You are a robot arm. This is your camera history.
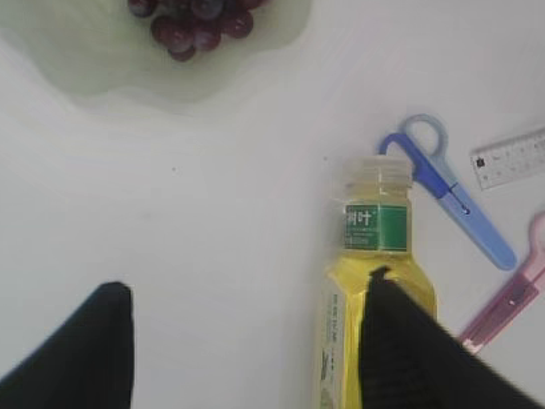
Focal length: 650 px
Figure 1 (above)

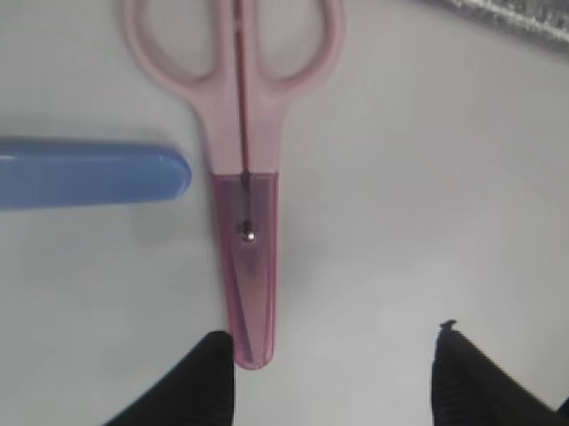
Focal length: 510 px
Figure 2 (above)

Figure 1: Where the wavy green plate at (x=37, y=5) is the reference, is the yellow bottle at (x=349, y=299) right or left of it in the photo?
right

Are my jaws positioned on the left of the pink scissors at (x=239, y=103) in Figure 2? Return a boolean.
false

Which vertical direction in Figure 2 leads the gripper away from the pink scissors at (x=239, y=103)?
down

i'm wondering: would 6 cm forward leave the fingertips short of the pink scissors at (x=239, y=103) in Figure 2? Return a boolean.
false

